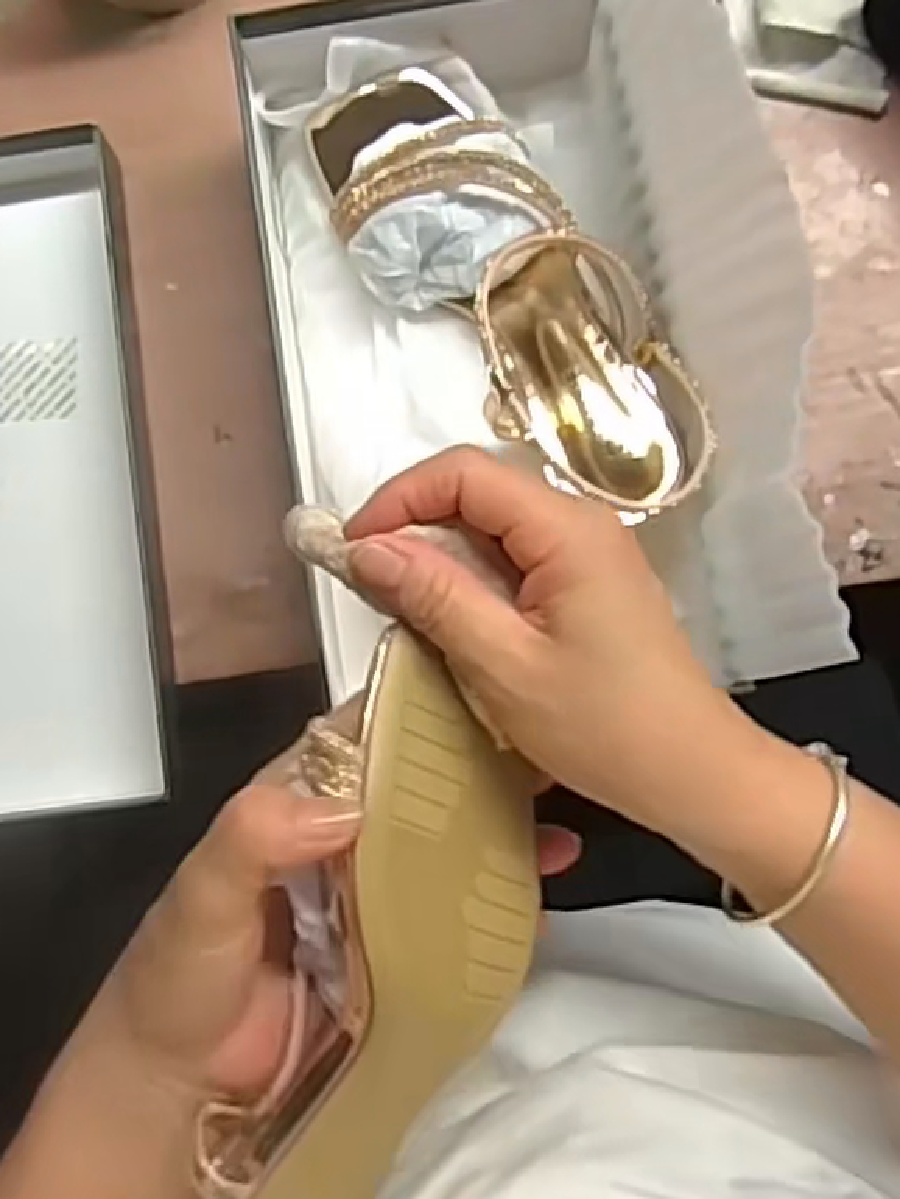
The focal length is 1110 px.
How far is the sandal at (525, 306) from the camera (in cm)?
44.7
